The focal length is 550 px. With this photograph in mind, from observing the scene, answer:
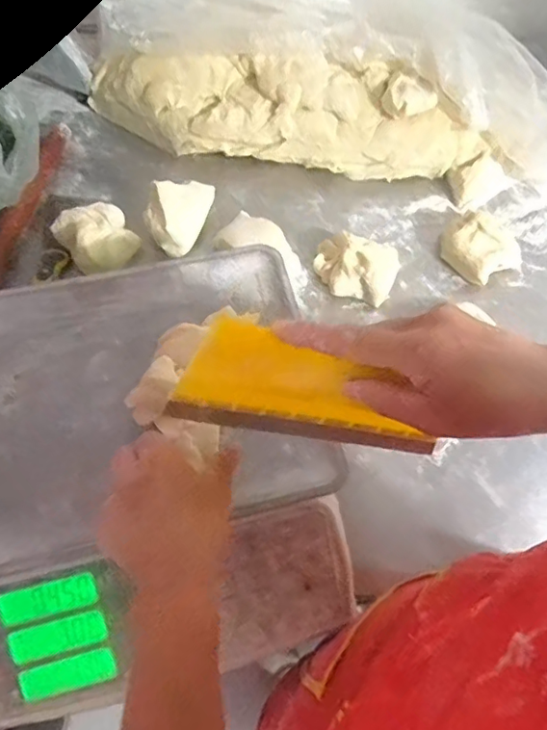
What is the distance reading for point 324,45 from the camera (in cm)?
66.2

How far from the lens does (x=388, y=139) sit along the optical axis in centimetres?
67.0

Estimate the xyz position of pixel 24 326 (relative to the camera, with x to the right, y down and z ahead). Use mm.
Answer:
(-220, -34, 491)

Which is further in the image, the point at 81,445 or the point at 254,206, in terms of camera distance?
the point at 254,206

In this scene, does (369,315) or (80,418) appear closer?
(80,418)

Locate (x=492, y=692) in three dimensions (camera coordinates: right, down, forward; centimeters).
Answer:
(9.0, 13.5, 22.9)

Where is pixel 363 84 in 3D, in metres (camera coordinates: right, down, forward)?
(0.110, -0.343, 0.678)

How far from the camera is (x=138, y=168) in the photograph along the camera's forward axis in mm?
691

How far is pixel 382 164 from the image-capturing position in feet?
2.268

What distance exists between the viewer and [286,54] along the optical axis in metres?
0.651

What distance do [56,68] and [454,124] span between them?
0.505 meters

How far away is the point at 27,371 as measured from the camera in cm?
47.7

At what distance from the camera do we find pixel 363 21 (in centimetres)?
64.3

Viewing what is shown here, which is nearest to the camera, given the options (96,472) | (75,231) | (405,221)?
(96,472)

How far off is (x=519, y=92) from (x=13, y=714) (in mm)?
781

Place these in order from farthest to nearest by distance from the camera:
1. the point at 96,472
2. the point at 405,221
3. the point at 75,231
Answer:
the point at 405,221
the point at 75,231
the point at 96,472

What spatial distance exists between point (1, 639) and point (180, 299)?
31.0cm

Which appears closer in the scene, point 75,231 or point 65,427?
point 65,427

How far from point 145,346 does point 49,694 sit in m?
0.289

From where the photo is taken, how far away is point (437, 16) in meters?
0.625

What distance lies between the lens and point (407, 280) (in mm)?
647

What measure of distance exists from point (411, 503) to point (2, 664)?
0.383 m

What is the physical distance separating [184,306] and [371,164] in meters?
0.341
